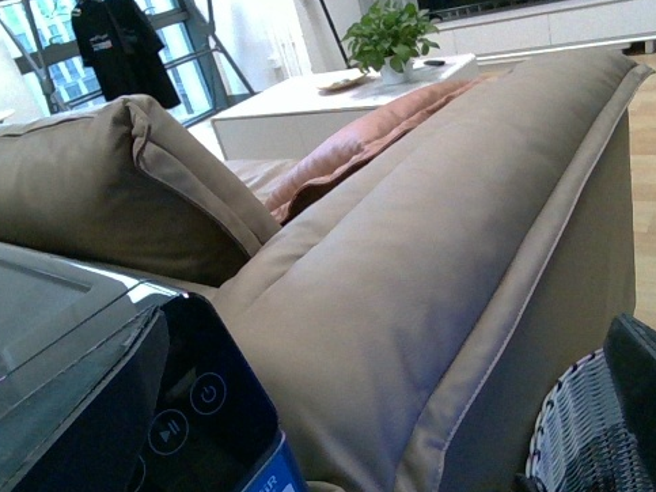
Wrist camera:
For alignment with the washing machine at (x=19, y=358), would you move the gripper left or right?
left

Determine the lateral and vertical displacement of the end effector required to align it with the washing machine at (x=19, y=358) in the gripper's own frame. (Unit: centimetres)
left: 14.5, down: 9.9

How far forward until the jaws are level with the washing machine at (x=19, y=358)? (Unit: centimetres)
9.5

